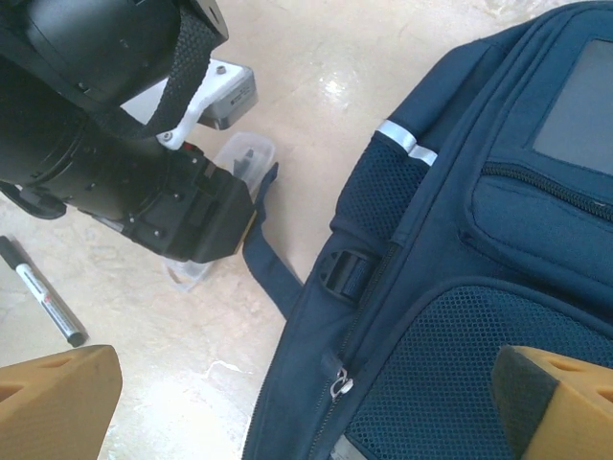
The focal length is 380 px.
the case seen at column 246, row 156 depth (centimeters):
32
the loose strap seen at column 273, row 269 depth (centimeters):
29
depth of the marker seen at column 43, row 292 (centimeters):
32
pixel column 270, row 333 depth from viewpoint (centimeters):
27
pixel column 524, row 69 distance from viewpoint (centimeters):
22
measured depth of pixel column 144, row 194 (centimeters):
20
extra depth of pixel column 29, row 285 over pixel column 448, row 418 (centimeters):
17
